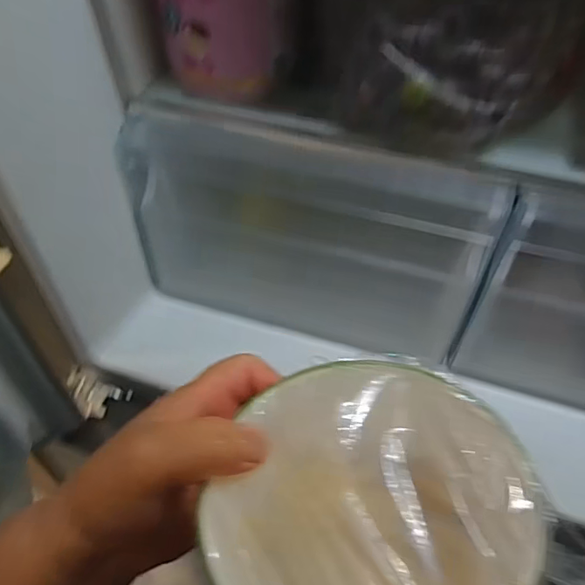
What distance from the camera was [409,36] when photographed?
1.321 ft

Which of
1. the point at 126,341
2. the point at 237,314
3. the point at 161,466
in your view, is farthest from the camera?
the point at 237,314

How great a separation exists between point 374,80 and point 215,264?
27.2 cm

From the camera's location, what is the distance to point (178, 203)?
0.56m

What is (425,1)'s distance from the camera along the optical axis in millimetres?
390

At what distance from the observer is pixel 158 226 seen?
55.6 cm

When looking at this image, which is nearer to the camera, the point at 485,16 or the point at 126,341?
the point at 485,16

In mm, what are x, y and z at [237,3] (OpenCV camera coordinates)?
(-48, -232, 455)

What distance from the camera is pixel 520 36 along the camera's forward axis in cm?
39.5

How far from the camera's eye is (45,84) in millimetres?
420

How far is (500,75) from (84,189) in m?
0.36

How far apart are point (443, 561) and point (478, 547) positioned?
1.2cm

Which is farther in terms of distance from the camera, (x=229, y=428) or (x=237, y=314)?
(x=237, y=314)

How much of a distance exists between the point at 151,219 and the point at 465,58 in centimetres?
32.7

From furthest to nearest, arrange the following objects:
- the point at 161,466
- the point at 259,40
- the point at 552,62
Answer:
the point at 259,40 > the point at 552,62 > the point at 161,466

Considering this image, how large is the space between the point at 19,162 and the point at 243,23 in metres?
0.22

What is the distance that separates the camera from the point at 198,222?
57.8cm

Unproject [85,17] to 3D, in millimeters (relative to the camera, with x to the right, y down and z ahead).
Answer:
(-167, -213, 428)

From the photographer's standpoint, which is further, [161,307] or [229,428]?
[161,307]

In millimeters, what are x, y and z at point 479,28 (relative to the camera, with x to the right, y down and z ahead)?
(129, -178, 389)

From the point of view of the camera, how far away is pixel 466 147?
44.4 centimetres

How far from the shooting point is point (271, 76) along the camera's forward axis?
0.50 meters

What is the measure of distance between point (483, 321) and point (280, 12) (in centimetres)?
34.1
